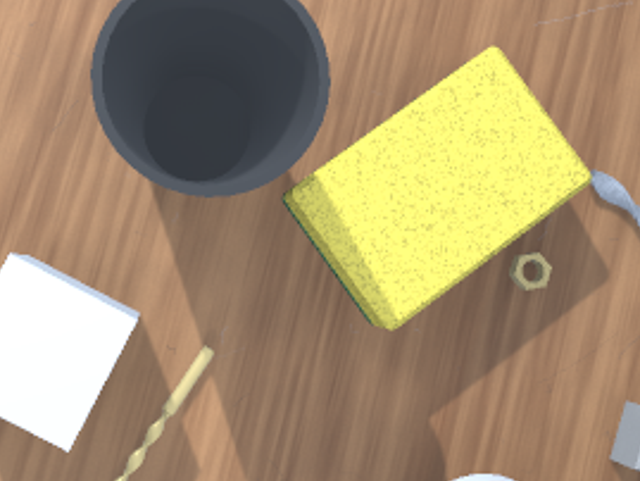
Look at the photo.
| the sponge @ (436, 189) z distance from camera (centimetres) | 35.4 |
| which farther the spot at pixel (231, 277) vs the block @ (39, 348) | spot at pixel (231, 277) |
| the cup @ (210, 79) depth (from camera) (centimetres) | 36.9 |
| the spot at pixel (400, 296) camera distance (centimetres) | 35.1 |
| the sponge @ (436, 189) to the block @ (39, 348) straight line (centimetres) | 14.6 |
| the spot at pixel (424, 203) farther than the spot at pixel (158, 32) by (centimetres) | 4.9 |
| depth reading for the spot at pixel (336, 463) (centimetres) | 37.8 |
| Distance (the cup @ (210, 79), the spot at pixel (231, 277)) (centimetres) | 7.5 |
